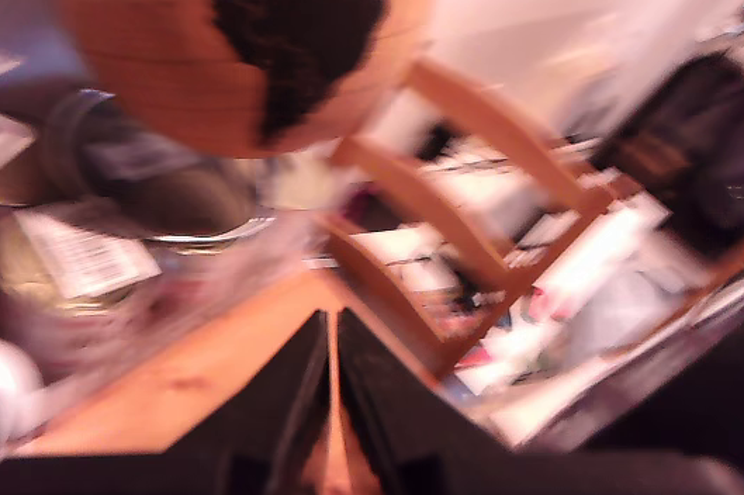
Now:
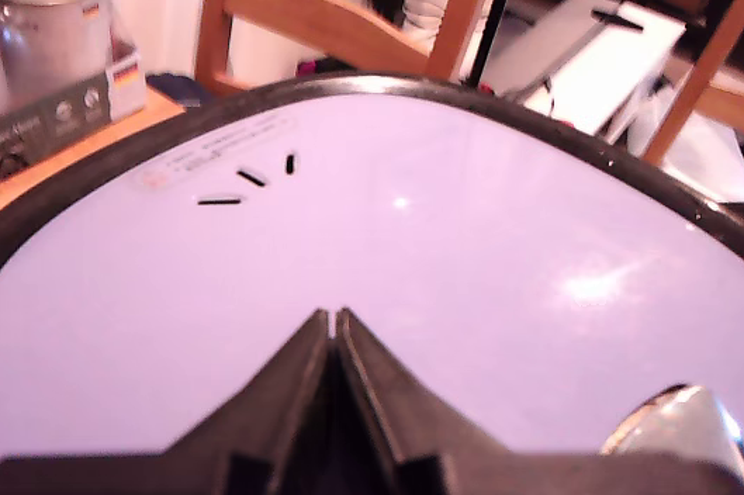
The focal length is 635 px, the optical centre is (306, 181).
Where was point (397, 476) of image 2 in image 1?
on the gripper
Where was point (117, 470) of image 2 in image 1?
on the gripper
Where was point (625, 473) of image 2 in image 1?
on the gripper
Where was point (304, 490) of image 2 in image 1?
on the gripper
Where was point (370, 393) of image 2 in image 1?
on the gripper
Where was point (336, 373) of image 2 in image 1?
on the gripper
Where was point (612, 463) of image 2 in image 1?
on the gripper
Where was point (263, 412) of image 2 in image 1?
on the gripper
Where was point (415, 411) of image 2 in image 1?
on the gripper
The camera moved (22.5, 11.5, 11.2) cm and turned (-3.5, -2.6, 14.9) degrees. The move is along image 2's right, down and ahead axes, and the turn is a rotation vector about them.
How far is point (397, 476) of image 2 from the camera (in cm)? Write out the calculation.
In image 1: it moves with the camera, so can't triangulate
Depth ≈ 7.3 cm
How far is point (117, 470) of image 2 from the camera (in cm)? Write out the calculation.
In image 1: it moves with the camera, so can't triangulate
Depth ≈ 5.7 cm
